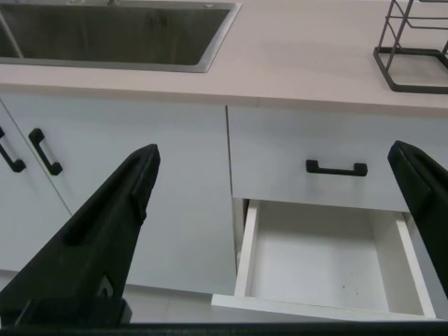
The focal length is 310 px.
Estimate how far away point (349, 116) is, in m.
0.451
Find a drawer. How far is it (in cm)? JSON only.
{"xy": [329, 267], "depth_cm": 67.5}
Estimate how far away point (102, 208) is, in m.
0.093
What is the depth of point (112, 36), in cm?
83.3
